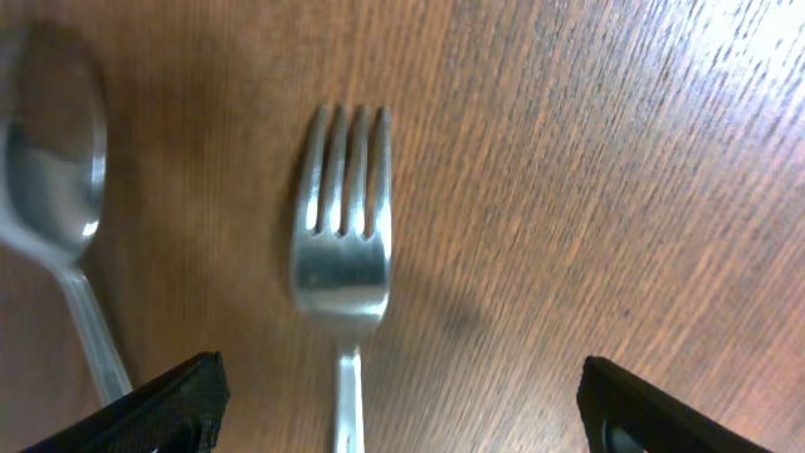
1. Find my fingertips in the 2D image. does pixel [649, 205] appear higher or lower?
higher
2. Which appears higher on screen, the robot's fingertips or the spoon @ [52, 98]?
the spoon @ [52, 98]
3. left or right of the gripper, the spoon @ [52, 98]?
left
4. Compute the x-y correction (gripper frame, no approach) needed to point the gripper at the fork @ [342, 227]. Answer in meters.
0.016 to the left, 0.022 up
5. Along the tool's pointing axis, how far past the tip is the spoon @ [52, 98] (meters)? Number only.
0.046
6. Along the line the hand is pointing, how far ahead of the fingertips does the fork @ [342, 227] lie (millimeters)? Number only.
35
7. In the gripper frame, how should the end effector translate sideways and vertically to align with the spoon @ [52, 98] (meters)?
0.098 to the left, 0.056 up
